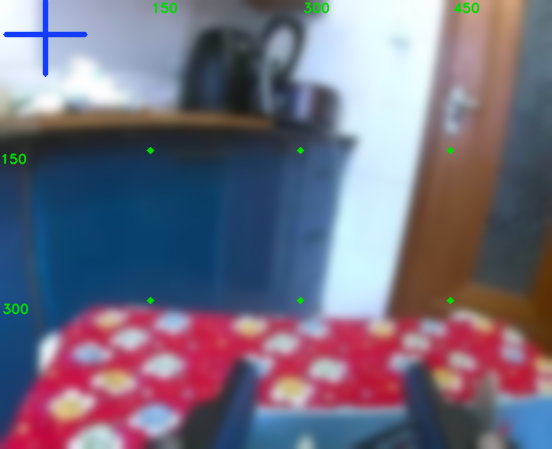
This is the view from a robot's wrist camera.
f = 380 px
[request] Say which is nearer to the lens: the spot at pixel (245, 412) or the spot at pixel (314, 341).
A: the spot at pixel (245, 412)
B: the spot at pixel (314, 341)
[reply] A
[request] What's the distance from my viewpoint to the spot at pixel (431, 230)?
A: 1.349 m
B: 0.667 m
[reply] A
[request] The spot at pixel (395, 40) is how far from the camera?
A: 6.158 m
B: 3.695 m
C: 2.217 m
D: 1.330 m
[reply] D
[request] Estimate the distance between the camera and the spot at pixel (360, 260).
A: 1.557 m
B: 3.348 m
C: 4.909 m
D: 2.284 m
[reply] A
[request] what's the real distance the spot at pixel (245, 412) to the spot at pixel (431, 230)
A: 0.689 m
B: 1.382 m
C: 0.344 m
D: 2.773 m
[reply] B
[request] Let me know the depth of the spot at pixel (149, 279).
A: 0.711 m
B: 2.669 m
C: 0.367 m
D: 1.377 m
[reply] A
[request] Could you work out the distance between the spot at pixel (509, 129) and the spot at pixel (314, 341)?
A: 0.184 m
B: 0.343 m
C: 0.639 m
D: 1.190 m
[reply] D
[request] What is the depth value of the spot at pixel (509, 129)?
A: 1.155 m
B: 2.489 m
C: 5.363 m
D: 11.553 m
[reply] A
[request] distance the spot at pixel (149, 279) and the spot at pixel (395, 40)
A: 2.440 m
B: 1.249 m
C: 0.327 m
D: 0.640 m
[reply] B
